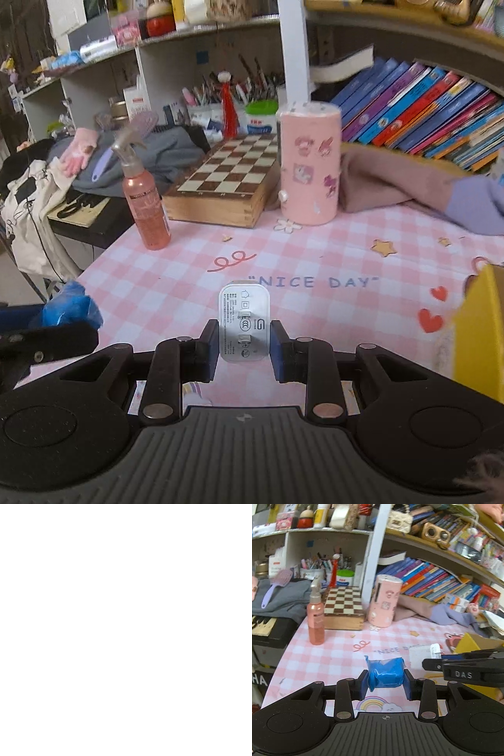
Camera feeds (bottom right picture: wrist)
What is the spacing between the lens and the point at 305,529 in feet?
1.501

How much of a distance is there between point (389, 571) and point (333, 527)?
1.070ft

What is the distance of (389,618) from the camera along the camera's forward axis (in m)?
0.480

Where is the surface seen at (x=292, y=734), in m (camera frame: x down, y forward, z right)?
(0.042, 0.040, -0.037)

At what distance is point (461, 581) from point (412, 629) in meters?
0.438

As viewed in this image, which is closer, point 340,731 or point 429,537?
point 340,731

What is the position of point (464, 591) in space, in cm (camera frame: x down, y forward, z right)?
(-22.9, 70.2, 48.7)

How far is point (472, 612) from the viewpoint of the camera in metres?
0.676

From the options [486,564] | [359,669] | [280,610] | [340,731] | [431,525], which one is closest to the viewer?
[340,731]

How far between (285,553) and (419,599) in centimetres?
70.3

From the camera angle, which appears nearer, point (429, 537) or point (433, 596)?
point (429, 537)

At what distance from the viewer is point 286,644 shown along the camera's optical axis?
354mm

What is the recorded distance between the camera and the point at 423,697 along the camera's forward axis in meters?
0.072

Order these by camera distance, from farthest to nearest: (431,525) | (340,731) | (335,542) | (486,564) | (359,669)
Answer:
(335,542), (486,564), (431,525), (359,669), (340,731)

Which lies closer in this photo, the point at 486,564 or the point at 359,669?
the point at 359,669

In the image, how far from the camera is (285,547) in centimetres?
48.6

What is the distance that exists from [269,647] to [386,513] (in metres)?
0.605

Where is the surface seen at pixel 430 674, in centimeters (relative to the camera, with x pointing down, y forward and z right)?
(11.6, 35.0, 13.7)

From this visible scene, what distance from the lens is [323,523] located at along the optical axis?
1.495 feet

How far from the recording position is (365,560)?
546 millimetres

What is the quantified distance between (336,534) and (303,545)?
7.68 inches

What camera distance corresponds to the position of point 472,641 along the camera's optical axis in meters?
0.308

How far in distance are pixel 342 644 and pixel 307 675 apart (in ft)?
0.446
